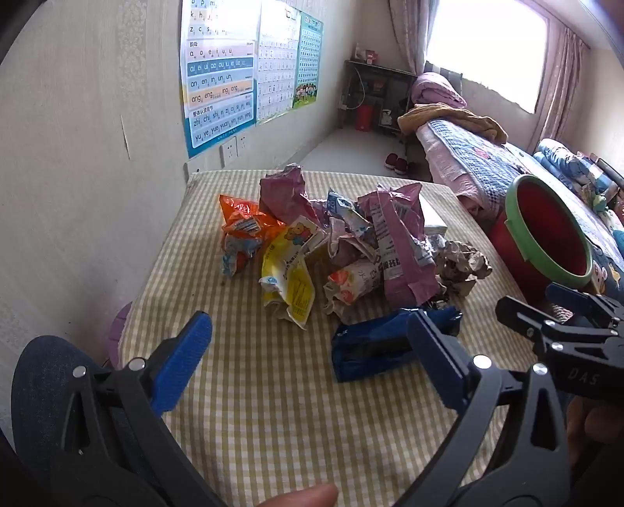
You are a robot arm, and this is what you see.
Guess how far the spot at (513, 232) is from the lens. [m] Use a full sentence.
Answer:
In this image, the depth of the spot at (513, 232) is roughly 0.279 meters.
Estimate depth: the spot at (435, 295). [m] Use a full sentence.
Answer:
The estimated depth of the spot at (435, 295) from the camera is 0.220 meters.
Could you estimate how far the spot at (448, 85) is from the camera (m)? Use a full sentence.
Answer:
Along the camera's viewing axis, the spot at (448, 85) is 1.567 meters out.
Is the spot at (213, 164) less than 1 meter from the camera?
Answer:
Yes
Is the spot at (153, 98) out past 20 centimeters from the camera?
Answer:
Yes
